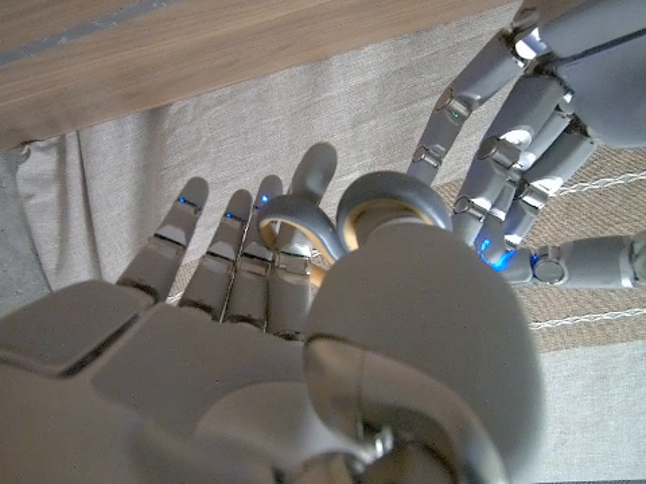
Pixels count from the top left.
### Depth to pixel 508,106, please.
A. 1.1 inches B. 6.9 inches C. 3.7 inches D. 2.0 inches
B

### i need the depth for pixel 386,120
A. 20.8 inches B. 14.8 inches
A

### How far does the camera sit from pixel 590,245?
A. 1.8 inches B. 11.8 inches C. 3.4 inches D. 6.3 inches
D

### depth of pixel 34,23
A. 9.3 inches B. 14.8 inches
A

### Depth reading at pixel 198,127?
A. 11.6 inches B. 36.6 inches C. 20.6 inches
C

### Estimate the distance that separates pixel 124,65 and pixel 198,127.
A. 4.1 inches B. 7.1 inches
B

